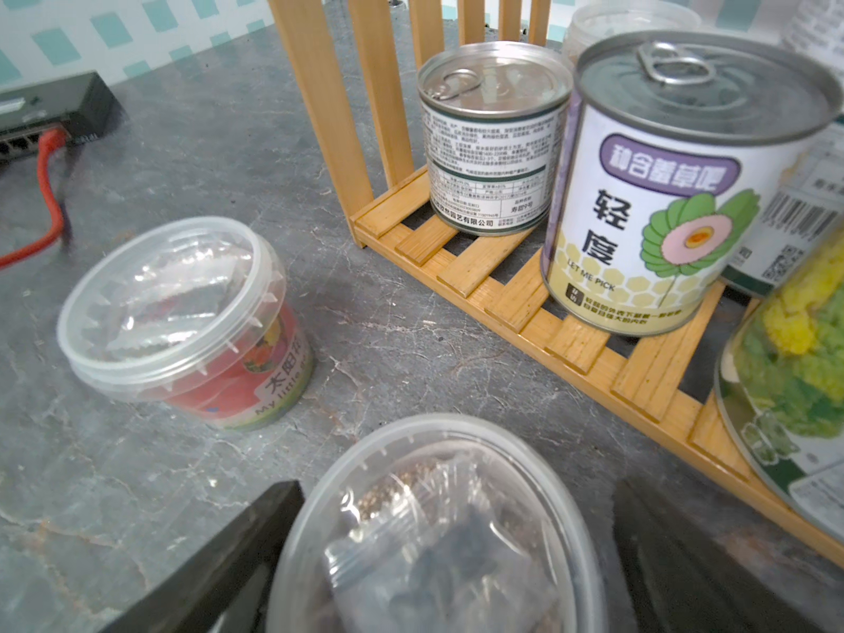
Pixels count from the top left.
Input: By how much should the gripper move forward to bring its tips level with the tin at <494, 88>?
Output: 5.3 in
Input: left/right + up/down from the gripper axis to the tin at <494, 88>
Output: 0.6 in right, 3.9 in up
